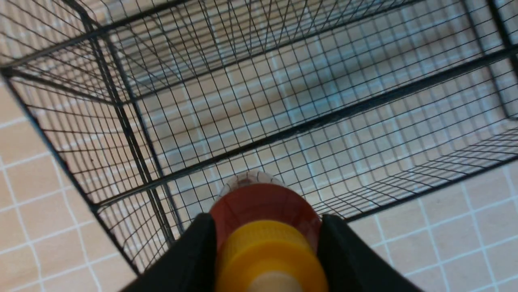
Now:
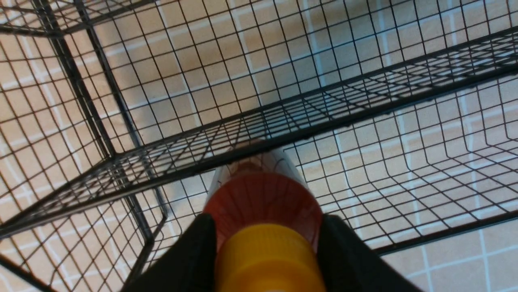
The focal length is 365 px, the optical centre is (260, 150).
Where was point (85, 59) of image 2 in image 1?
[136, 120]
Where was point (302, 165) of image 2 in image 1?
hidden
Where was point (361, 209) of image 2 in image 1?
hidden
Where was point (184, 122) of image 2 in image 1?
[201, 158]
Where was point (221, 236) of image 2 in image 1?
on the gripper
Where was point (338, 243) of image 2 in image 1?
on the gripper
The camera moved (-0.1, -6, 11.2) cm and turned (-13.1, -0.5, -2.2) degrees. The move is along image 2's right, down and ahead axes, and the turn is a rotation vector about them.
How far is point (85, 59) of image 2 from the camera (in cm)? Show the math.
Same point in image 1: (136, 120)
Lens distortion: small
Corrected for the turn = (136, 120) rotated by (13.1, 0.5, 2.2) degrees = (137, 28)
Disparity in x = 137 - 85 = 52 px
Pixels from centre = 137 - 260 = -123 px
Depth = (focal length · move right - pixels from centre · move ahead) / disparity = (365 · (-0.1) - (-123) · 11.2) / 52 = (-36.5 - (-1377.6)) / 52 = 1341.1 / 52 = 25.8 cm
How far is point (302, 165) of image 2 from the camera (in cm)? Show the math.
Same point in image 1: hidden, so can't triangulate
Estimated depth ≈ 28.3 cm
